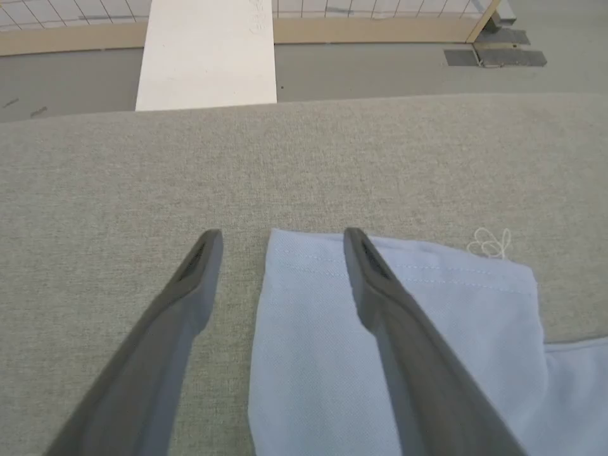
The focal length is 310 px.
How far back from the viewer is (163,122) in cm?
20.3

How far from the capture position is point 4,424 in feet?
0.427

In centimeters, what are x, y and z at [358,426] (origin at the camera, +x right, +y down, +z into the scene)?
(2.5, 9.2, 14.7)

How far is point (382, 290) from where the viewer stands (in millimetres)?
85

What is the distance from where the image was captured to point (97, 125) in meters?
0.198

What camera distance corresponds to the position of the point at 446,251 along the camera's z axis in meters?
0.184

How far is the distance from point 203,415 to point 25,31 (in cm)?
91.0

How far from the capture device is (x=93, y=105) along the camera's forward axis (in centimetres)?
60.4

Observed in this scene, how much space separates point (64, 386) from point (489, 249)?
23.8 cm

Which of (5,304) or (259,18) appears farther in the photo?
(259,18)

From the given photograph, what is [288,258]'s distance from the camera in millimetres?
172

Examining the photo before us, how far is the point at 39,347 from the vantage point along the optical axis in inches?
5.62

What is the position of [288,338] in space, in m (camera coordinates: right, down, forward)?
(-0.008, 0.055, 0.157)

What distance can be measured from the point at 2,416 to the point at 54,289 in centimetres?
6.4

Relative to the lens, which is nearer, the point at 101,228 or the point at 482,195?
the point at 101,228

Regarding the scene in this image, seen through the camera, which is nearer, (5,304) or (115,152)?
(5,304)

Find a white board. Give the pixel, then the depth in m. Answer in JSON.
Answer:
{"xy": [210, 50], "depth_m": 0.489}

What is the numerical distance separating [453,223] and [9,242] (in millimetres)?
263
